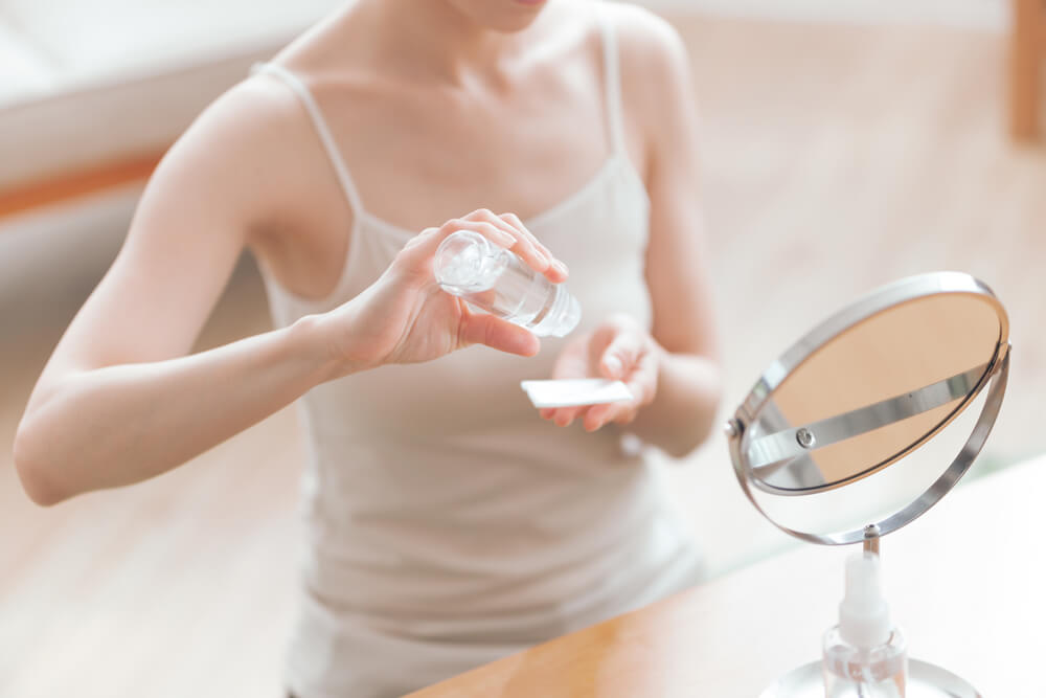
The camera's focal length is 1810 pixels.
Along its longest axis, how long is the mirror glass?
18.3cm
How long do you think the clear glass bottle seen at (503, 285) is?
9.9cm
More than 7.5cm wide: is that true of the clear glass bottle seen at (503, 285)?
no
